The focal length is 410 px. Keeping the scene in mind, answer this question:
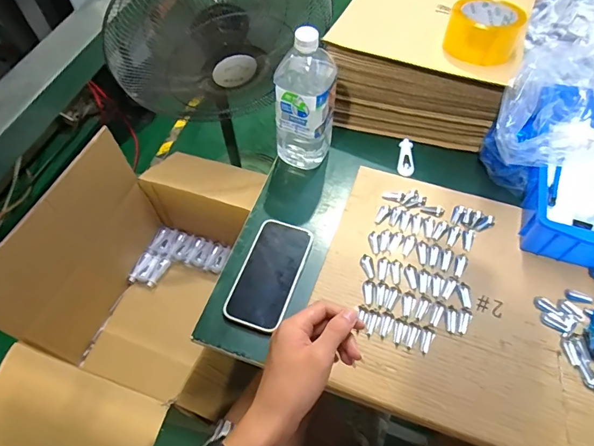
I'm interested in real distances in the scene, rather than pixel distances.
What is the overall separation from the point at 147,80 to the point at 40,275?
1.513ft

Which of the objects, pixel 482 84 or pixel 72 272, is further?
pixel 72 272

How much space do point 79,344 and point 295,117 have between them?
663 mm

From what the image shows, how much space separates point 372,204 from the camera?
64.5cm

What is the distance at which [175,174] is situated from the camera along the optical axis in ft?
3.03

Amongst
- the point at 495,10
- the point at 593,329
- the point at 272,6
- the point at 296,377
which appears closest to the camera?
the point at 296,377

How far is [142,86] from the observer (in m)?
0.91

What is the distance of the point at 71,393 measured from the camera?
69.4cm

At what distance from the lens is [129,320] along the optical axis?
935 millimetres

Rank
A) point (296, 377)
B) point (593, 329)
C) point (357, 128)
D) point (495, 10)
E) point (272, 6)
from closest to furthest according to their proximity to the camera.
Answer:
point (296, 377) → point (593, 329) → point (495, 10) → point (357, 128) → point (272, 6)

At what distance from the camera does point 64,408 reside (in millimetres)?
693

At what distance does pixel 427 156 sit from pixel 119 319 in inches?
29.05

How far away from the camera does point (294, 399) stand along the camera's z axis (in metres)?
0.36

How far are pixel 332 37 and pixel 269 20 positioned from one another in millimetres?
355

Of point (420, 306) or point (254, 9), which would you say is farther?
point (254, 9)

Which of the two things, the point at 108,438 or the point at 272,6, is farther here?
the point at 272,6

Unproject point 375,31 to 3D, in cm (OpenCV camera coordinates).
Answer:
(12.8, -31.1, 67.4)

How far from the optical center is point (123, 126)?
176.2 centimetres

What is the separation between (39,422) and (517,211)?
854 mm

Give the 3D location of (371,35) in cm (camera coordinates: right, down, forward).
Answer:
(12.1, -30.2, 66.8)

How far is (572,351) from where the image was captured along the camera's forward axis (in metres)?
0.52

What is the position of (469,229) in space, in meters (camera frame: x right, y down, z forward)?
(0.258, 0.009, 0.617)

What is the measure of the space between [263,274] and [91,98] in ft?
4.85
